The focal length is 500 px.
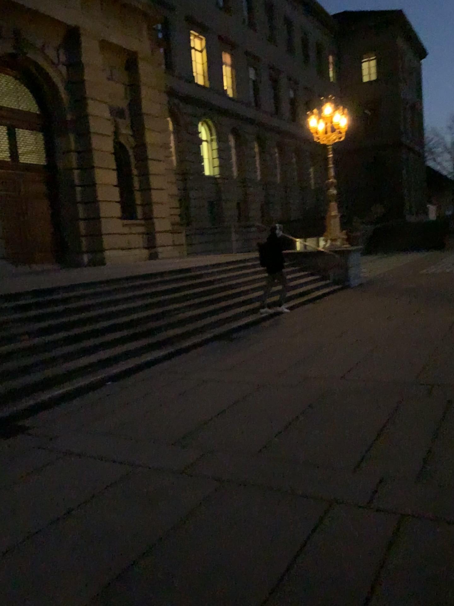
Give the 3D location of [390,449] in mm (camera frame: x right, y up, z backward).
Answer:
(1171, -1093, -3598)

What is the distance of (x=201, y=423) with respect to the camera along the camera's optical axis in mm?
4445

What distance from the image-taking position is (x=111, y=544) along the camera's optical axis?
273cm

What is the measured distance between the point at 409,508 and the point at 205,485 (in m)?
1.26

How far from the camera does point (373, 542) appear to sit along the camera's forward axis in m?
2.55

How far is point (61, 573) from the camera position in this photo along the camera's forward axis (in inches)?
99.3

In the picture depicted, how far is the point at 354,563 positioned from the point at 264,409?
2299 millimetres

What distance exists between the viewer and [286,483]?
10.6 ft

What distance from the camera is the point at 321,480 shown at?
323cm

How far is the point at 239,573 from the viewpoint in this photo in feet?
7.89

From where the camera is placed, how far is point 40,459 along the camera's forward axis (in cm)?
399

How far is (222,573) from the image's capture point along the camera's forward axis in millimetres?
2412

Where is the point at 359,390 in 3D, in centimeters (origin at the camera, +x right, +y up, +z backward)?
(131, -92, -495)

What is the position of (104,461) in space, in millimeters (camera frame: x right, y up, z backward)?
(-926, -1254, -3830)
